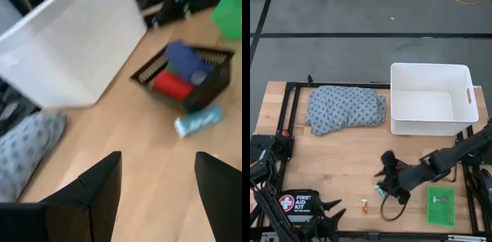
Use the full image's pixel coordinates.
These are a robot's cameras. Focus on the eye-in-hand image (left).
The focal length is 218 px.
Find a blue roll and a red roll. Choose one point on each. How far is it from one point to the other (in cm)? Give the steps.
Blue roll: at (189, 60), depth ≈ 33.2 cm
Red roll: at (171, 84), depth ≈ 34.4 cm
Difference in the image plane ≈ 4.4 cm
Depth difference = 34.4 − 33.2 = 1.2 cm
Distance = √(difference in the image plane² + depth difference²) = √(4.4² + 1.2²) = 4.6 cm
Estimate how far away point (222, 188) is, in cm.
7.8
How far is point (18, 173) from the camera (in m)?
0.418
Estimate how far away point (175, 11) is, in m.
0.590
